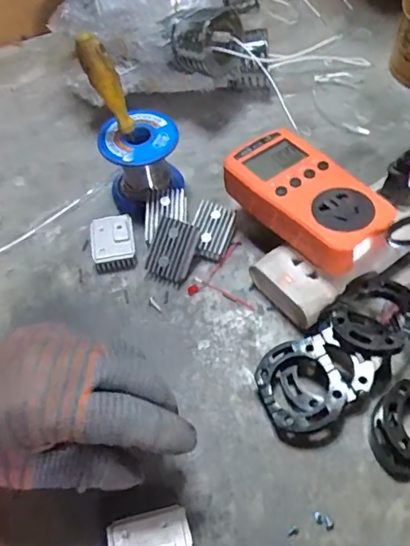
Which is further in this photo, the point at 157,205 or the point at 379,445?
the point at 157,205

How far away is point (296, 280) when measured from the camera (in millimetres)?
356

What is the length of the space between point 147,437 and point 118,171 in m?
0.284

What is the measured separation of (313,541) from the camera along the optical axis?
287 mm

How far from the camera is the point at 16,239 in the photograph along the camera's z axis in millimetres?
422

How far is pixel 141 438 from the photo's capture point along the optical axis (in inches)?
9.29

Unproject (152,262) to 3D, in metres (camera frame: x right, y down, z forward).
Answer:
(-0.041, -0.008, 0.391)

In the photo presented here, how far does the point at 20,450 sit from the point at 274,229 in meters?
0.228

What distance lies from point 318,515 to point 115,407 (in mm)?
147

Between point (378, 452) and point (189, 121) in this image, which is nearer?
point (378, 452)

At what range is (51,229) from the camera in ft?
1.399

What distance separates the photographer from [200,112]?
50.5 cm

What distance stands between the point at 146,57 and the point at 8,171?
16.5cm

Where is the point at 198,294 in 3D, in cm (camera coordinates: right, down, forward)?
(-0.5, 1.7, 38.5)

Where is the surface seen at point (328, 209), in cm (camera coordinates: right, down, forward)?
(8.6, -4.4, 34.7)

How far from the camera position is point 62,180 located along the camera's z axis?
0.464 metres

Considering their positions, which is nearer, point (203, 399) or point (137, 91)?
point (203, 399)

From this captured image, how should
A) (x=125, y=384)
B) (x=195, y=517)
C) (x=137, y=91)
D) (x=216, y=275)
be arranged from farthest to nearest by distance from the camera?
(x=137, y=91) → (x=216, y=275) → (x=195, y=517) → (x=125, y=384)

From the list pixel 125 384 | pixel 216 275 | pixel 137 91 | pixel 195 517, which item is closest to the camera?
pixel 125 384

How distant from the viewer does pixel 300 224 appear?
1.137 ft

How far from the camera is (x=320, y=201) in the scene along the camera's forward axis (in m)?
0.352

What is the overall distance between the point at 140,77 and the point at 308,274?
0.256 metres

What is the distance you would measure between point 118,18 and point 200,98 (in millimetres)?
108
